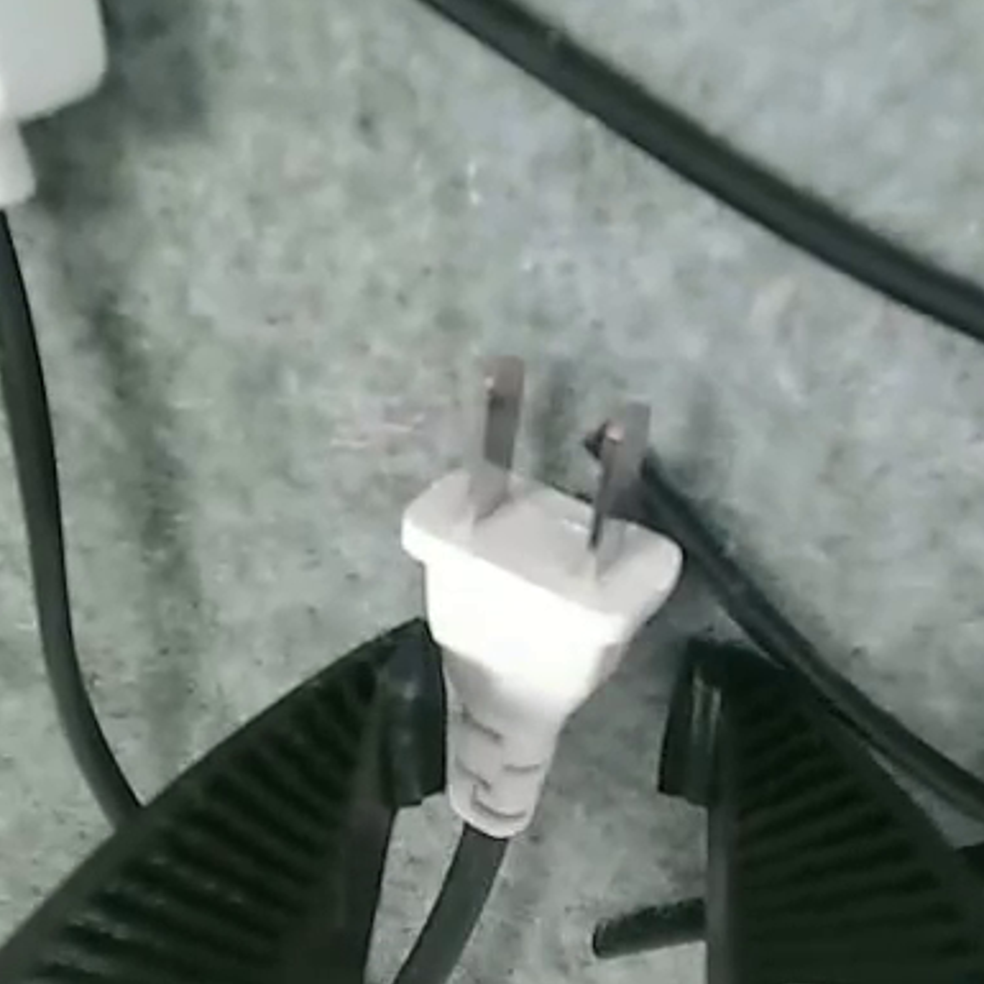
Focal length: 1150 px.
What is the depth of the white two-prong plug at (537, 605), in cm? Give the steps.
Real size ≈ 2.4 cm
Edges: (403, 526), (621, 654)
Size in the image = √((621 - 403)² + (654 - 526)²) = 253 px
Depth = focal length · real size / size in the image = 1150 · 2.4 / 253 = 10.9 cm
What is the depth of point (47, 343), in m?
0.119
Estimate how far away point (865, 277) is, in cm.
9.4
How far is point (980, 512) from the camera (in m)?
0.106
